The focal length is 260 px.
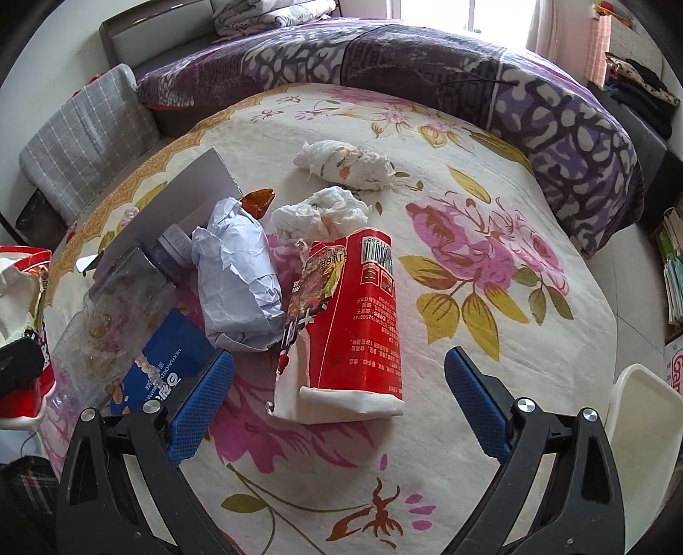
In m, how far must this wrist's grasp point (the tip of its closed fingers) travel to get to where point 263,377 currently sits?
0.051

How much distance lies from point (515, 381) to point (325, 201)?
0.164 metres

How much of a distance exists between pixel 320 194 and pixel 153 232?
0.397 feet

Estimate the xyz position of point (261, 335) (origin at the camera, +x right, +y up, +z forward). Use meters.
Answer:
(-0.041, -0.029, 0.127)

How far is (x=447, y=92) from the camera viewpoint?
30.3 centimetres

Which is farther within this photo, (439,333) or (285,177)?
(285,177)

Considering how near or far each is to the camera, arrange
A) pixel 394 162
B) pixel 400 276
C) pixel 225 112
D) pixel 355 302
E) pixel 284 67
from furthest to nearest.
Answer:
1. pixel 284 67
2. pixel 225 112
3. pixel 394 162
4. pixel 400 276
5. pixel 355 302

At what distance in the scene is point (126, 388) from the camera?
0.118 m

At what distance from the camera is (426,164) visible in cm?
21.8

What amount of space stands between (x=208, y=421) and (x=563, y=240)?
32.5 cm

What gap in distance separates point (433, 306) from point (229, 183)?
0.161m

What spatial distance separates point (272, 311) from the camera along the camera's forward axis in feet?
0.424

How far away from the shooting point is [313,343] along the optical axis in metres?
0.109

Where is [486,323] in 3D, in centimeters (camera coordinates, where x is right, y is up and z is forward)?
(9.1, -2.8, 14.5)

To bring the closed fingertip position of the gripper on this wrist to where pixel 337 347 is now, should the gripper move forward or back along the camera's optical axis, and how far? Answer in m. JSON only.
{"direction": "back", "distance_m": 0.023}

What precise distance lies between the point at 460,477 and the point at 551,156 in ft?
1.342

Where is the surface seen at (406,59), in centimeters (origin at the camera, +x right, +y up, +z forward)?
(10.3, 34.9, 30.1)

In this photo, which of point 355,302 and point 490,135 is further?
point 490,135

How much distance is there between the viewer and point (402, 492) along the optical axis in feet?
0.333

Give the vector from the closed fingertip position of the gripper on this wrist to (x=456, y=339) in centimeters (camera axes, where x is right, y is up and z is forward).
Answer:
(6.7, 0.1, 1.4)

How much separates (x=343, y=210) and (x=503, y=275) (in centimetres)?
11.9

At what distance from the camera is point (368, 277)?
120 mm

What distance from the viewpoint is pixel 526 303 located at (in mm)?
148

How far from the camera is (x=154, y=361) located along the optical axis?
0.421 feet

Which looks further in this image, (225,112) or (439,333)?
(225,112)

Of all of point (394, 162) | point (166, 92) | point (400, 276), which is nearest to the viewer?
point (400, 276)

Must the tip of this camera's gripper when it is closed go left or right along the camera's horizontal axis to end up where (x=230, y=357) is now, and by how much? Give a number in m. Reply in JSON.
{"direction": "left", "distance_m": 0.050}
